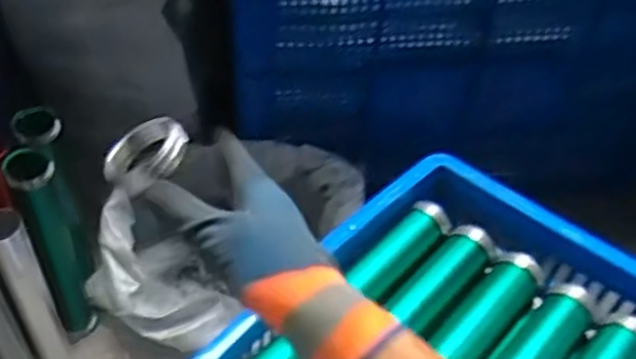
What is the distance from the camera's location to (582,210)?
1.34m

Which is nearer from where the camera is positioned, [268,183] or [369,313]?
[369,313]

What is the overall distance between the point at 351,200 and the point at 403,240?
0.913 feet

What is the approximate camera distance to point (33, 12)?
1025 mm

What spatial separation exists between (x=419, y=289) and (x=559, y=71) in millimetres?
548

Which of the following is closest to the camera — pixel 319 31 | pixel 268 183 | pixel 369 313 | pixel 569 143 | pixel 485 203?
pixel 369 313

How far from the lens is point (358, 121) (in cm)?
116.1

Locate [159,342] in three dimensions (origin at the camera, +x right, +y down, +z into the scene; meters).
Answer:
(-0.243, 0.250, 1.037)

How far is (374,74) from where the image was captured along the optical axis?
3.678ft

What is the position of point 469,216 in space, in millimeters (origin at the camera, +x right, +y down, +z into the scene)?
(174, 45, 849)

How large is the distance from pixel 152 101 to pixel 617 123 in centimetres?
76.1

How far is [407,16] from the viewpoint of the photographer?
106.0 cm

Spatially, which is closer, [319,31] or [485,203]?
[485,203]

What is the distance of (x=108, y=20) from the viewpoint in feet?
3.50

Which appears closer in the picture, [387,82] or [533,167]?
[387,82]

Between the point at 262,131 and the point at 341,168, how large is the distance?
6.22 inches

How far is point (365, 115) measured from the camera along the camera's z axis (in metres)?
1.16

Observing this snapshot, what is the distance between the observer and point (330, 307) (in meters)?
0.39

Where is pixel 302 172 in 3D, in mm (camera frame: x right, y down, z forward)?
(-28, -11, 1171)

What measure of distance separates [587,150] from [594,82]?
0.13 meters

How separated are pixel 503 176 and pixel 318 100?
1.282 ft

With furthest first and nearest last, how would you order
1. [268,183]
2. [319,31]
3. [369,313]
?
[319,31], [268,183], [369,313]

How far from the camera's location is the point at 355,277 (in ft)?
2.57
